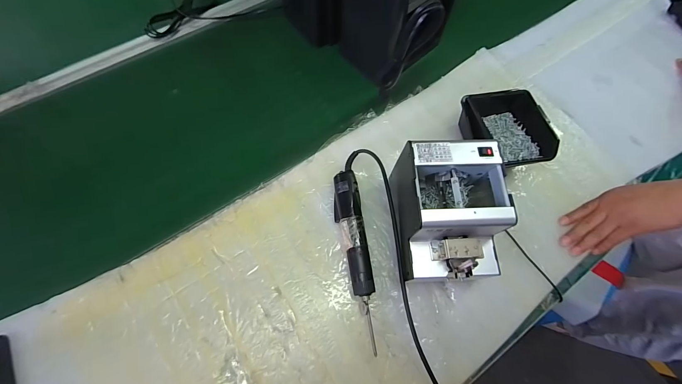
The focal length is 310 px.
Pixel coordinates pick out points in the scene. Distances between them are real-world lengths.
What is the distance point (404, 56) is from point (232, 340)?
0.501 meters

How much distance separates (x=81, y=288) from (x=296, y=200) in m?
0.340

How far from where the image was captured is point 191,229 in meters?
0.512

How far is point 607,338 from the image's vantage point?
92.4 cm

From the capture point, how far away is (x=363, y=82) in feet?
2.123

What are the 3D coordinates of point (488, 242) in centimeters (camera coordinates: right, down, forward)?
(21.1, 7.2, 44.4)

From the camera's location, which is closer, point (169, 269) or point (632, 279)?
point (169, 269)

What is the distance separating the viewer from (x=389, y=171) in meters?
0.532

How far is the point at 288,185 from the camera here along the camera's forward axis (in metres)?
0.539

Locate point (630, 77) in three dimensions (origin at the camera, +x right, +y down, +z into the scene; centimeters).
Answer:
(62.9, -24.8, 67.2)

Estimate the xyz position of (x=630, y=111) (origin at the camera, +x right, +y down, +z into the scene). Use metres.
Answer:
(0.602, -0.167, 0.644)

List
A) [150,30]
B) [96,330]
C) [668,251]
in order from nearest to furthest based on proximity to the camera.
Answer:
[96,330] → [150,30] → [668,251]

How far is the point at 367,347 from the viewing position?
452 millimetres

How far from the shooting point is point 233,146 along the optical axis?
57.1 cm

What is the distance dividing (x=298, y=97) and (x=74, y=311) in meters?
0.506

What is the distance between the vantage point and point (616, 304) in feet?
3.033

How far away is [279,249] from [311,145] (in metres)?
0.212

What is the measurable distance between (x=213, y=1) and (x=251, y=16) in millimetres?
102

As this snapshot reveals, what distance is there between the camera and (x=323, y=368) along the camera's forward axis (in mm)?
447

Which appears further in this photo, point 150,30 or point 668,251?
point 668,251

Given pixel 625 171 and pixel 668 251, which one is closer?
pixel 625 171

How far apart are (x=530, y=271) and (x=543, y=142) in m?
0.219

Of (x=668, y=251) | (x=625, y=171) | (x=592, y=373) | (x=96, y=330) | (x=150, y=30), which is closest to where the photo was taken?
(x=96, y=330)
